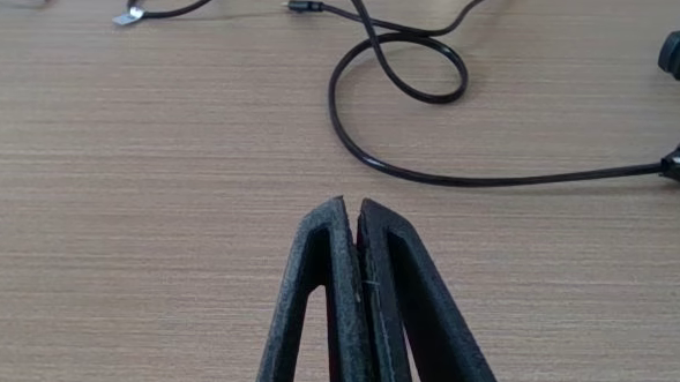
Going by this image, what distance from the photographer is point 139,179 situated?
1.066 feet

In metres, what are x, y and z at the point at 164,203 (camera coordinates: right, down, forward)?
(-0.075, 0.006, 0.314)

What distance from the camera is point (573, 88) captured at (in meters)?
0.396

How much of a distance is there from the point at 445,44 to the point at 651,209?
14.3cm

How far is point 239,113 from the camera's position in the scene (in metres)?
0.364

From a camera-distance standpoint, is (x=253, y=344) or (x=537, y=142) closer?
(x=253, y=344)

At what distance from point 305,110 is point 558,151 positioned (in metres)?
0.121

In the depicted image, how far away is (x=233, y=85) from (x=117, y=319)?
0.157m

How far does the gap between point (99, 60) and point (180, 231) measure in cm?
14.2

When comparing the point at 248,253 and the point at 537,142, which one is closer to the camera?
the point at 248,253

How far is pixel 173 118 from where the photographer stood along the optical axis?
1.183 feet

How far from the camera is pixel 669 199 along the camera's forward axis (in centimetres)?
33.4

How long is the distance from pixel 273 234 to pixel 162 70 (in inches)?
5.35

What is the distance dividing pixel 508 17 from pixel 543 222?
0.173m

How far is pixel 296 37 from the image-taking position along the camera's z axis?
1.384 feet

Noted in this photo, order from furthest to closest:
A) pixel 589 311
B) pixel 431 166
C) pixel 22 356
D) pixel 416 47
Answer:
pixel 416 47
pixel 431 166
pixel 589 311
pixel 22 356

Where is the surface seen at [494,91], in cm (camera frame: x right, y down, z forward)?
(7.7, -5.0, 39.1)

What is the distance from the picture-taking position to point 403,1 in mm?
458

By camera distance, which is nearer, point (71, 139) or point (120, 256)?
point (120, 256)

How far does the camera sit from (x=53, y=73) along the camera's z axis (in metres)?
0.387

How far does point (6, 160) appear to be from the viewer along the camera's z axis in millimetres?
331

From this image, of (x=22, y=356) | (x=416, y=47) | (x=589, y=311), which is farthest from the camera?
(x=416, y=47)

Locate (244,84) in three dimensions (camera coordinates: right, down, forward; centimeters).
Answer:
(-5.0, -5.4, 38.4)
